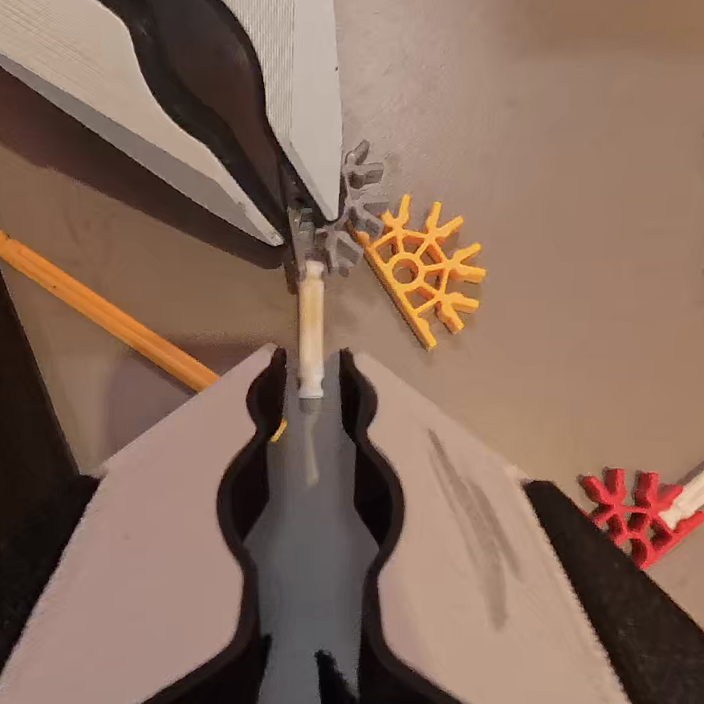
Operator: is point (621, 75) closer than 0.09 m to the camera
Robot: No.
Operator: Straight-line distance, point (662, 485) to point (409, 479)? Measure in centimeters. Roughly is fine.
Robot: Approx. 9 cm.
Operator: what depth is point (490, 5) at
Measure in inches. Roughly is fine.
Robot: Approx. 7 in.
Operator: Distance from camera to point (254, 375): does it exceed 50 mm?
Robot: Yes.
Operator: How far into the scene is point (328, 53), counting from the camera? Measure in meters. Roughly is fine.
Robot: Approx. 0.12 m.
